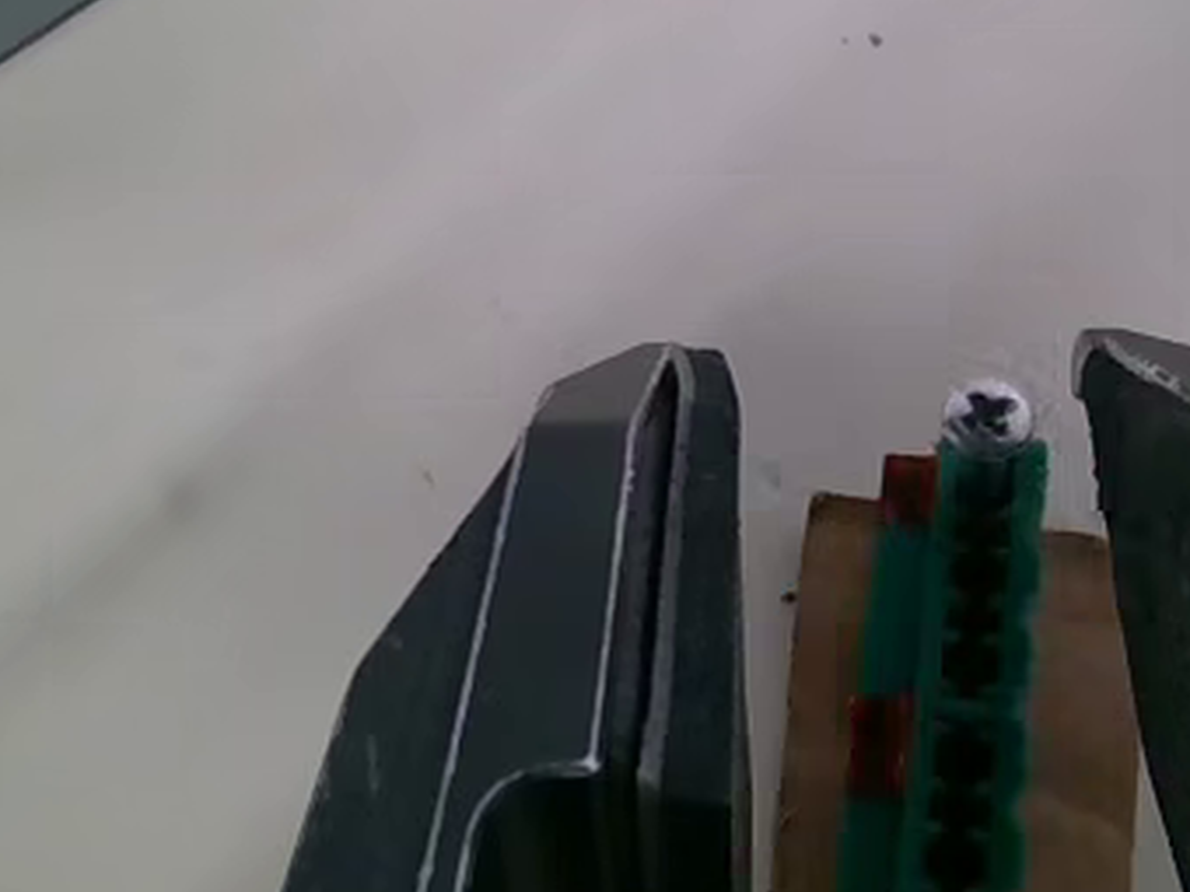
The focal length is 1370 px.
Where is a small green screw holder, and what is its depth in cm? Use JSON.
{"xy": [953, 729], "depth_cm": 9.2}
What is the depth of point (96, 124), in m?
0.140
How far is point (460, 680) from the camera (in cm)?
6.4
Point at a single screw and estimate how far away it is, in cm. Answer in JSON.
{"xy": [988, 414], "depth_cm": 9.8}
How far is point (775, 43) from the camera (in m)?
0.141
